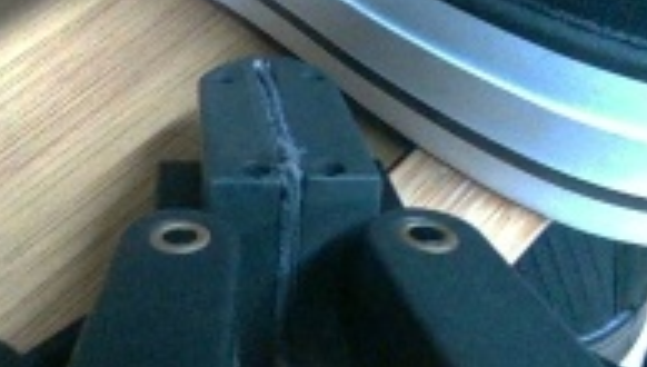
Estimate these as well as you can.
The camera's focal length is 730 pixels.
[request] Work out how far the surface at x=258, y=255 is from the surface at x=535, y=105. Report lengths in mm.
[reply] About 47 millimetres
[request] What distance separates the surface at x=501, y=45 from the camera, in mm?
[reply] About 102 millimetres
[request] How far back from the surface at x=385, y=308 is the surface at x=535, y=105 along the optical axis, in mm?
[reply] About 34 millimetres
